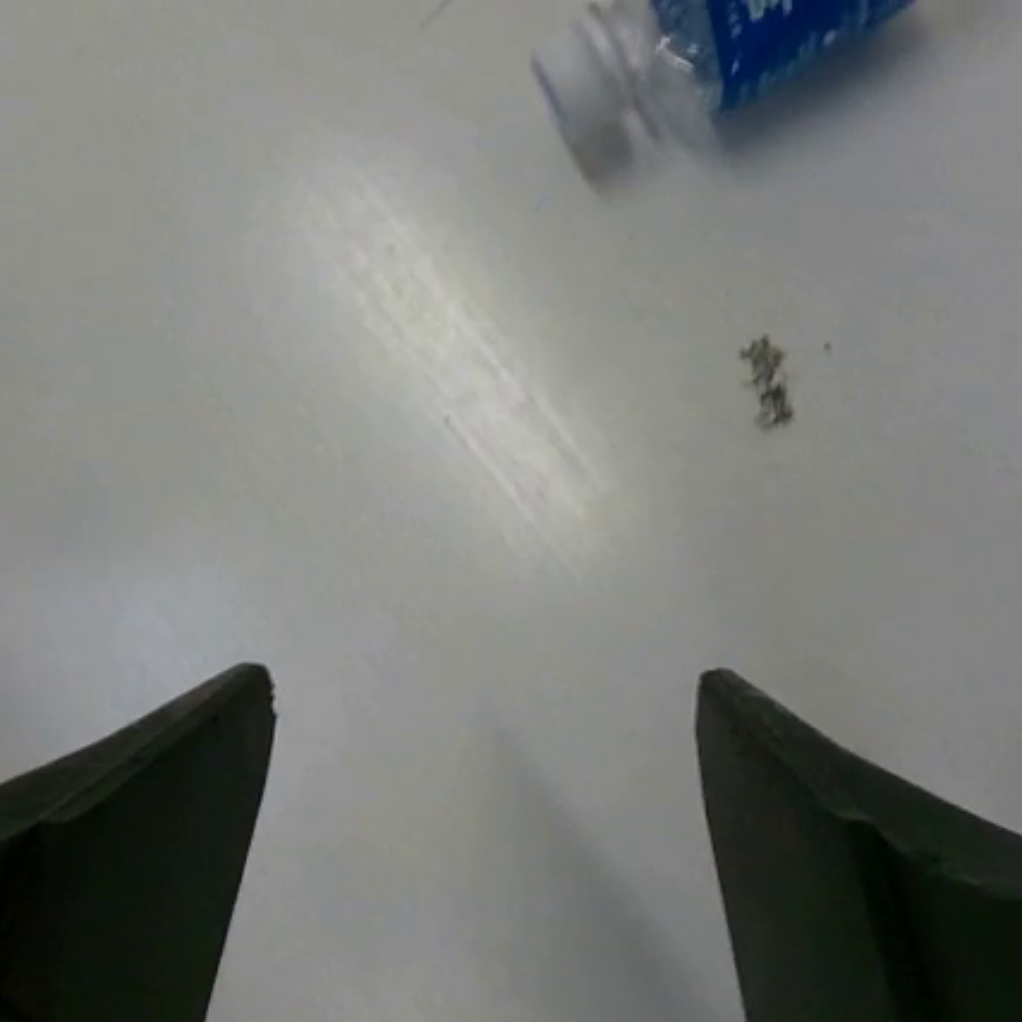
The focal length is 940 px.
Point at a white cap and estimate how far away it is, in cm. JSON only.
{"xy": [578, 65], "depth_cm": 28.9}
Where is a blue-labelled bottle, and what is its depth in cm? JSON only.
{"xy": [668, 61], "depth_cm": 31.1}
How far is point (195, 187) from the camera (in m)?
0.333
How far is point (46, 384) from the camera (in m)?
0.337
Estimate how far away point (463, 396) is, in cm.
31.7
